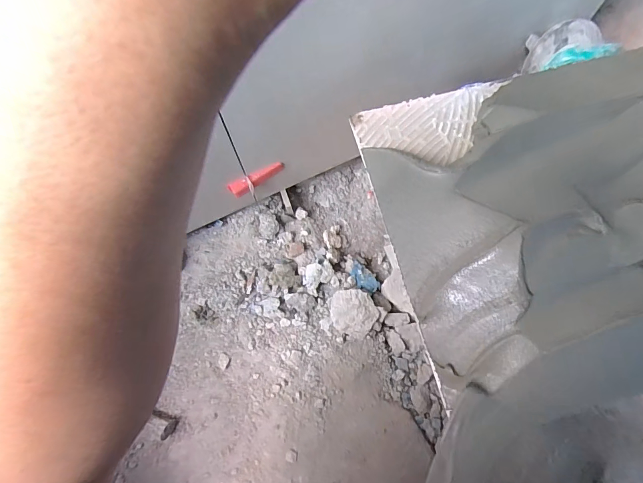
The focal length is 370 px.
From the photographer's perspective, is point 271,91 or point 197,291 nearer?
point 271,91

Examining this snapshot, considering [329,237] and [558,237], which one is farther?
[329,237]

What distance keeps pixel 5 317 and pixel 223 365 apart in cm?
51.8

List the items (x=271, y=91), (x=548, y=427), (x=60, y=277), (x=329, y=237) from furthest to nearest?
(x=329, y=237)
(x=271, y=91)
(x=548, y=427)
(x=60, y=277)

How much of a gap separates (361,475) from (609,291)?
39.1 cm

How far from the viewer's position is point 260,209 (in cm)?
62.6

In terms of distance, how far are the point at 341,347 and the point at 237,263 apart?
0.212 m

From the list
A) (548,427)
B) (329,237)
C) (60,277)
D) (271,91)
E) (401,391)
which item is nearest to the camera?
(60,277)

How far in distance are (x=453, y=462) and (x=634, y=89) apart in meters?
0.413

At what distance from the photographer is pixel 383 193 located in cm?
39.3

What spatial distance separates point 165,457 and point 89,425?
0.493 m

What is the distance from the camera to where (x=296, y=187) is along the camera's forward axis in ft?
2.159

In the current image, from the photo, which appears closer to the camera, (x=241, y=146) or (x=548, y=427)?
(x=548, y=427)

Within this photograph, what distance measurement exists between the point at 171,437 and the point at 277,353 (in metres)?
0.184

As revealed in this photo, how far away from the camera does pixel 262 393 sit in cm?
54.8

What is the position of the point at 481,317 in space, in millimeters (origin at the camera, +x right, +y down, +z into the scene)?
(143, 68, 332)

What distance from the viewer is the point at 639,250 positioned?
332mm

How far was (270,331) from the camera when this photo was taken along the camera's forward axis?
0.571m

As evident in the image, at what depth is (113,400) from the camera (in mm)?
119

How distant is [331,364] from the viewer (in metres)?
0.560

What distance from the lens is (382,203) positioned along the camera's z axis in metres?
0.394

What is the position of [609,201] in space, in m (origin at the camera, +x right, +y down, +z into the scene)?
(0.268, -0.037, 0.346)

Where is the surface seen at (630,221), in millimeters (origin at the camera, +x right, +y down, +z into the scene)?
(279, -18, 335)
